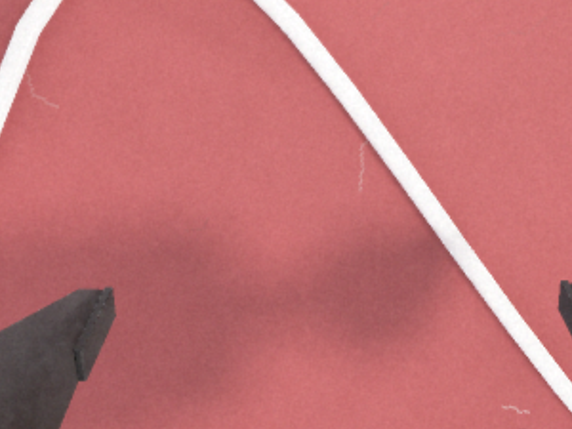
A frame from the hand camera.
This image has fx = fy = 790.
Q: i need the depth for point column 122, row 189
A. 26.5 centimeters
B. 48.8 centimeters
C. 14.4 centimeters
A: C
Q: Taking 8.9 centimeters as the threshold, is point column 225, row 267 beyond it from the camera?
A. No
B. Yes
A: B
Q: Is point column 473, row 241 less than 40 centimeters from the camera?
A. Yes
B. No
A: A
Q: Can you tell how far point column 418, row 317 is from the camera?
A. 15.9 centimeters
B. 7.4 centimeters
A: A
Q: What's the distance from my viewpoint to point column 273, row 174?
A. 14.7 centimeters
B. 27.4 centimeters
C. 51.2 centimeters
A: A
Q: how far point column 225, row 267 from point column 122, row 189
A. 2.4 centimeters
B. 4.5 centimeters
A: A
